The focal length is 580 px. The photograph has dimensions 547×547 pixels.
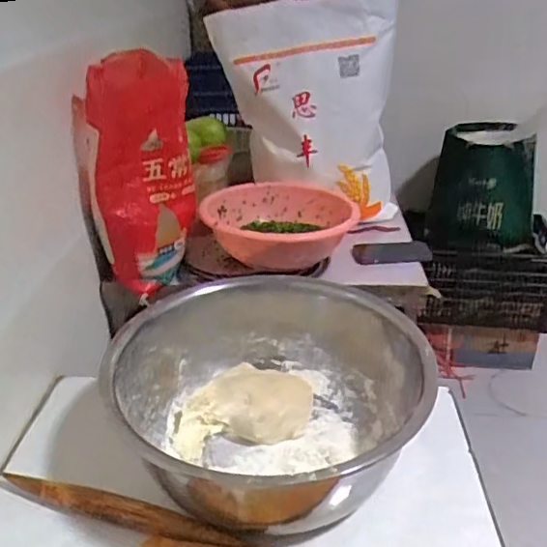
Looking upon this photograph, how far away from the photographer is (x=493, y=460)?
1816 mm

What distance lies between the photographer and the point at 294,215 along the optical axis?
1.283m

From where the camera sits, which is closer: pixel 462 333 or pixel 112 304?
pixel 112 304

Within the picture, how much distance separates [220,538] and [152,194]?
630 mm

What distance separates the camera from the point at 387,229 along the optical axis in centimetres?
128.7

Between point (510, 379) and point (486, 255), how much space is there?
430 mm

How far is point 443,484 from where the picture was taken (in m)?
0.716

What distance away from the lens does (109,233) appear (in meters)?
1.053

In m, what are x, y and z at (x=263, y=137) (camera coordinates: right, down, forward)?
(-0.023, -0.303, 1.301)

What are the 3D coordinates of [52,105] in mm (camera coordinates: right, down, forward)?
(-416, -316, 1097)

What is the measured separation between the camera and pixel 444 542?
646 mm

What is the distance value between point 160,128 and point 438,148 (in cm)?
115.2

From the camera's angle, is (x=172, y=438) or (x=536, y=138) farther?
(x=536, y=138)

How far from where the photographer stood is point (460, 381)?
2.028 meters

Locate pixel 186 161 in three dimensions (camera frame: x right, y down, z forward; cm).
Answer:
(-16.2, -20.6, 107.6)

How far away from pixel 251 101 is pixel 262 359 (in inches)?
24.80

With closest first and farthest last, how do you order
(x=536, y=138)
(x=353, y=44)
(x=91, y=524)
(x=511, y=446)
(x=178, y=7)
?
(x=91, y=524) < (x=353, y=44) < (x=536, y=138) < (x=511, y=446) < (x=178, y=7)

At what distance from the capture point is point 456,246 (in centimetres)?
203.4

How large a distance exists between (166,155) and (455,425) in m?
0.656

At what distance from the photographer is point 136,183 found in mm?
1025

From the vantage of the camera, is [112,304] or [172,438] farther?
[112,304]

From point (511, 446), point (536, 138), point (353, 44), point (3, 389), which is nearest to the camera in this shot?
point (3, 389)

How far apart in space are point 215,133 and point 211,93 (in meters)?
0.533
